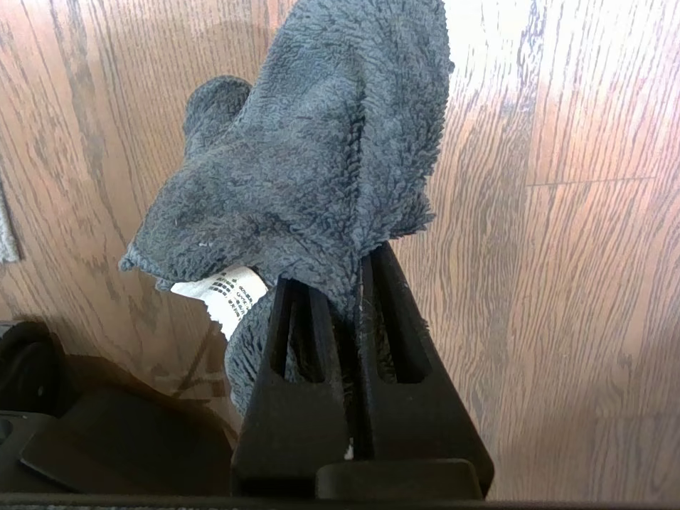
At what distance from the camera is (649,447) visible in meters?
0.57

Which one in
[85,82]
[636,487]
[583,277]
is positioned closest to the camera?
[85,82]

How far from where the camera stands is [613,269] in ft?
1.56

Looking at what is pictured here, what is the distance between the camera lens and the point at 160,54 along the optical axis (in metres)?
0.38

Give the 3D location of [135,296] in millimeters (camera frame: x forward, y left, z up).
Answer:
(468, 217, -44)

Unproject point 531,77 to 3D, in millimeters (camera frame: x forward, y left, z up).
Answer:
(399, -159, 149)

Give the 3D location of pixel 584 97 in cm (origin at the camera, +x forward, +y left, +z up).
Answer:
(40.8, -20.7, 13.5)

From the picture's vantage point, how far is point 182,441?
48.9 centimetres

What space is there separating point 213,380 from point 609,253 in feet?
1.43

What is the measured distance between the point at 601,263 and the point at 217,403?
0.44m

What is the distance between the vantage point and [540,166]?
1.410ft

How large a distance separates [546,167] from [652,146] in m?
0.09

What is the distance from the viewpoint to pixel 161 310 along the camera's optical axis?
476 millimetres

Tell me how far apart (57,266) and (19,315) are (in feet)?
0.27

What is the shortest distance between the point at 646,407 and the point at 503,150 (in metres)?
0.36

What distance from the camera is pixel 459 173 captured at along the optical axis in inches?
16.84

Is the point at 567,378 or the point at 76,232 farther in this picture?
the point at 567,378

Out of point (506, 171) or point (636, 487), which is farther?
point (636, 487)

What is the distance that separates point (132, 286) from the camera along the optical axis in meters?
0.46

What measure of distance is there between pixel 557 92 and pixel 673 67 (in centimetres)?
9.3

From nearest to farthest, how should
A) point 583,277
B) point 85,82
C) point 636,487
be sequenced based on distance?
point 85,82
point 583,277
point 636,487

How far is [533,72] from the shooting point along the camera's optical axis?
397mm
